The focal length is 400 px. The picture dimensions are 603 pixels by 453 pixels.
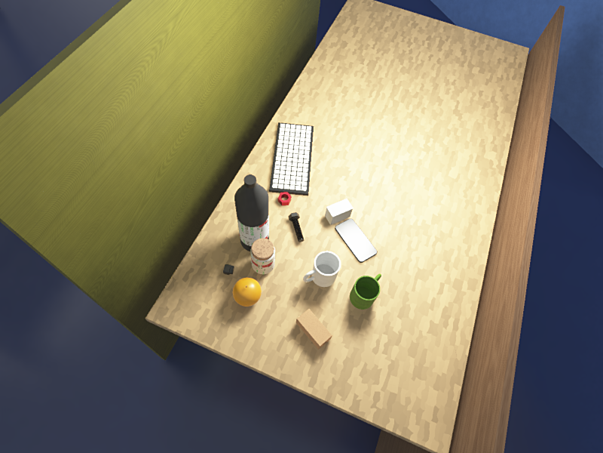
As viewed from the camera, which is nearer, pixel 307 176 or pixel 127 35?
pixel 127 35

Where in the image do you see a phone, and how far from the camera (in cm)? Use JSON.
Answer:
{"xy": [356, 240], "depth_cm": 123.9}

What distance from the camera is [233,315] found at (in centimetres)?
110.6

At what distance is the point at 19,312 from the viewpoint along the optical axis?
1.910m

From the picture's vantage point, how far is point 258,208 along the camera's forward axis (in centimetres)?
100.2

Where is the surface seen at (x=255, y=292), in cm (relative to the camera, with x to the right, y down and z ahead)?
(-12.5, 17.8, 107.6)

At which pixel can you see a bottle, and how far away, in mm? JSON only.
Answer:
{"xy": [252, 212], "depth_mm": 1005}

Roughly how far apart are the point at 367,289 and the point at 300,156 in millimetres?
513

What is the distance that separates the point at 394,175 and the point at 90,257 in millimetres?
972

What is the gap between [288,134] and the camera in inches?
56.00

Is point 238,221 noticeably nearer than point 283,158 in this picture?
Yes

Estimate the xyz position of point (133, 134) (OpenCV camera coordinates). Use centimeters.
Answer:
(-41.8, -22.8, 99.3)

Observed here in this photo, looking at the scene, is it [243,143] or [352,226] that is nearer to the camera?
[352,226]

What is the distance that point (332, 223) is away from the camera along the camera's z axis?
1270 millimetres

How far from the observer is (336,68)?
1636mm

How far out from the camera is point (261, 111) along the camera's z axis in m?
1.800

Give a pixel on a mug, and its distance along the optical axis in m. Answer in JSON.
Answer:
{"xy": [365, 291], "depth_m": 1.164}

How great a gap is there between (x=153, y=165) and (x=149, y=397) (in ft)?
3.794

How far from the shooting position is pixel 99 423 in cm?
170.7

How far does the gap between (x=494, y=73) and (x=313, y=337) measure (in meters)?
1.379
